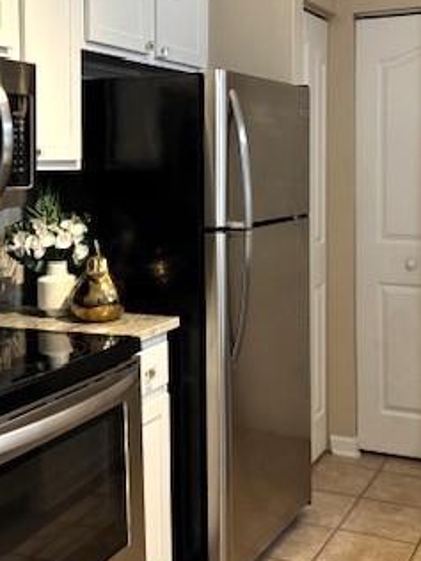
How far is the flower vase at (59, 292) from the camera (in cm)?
253.7
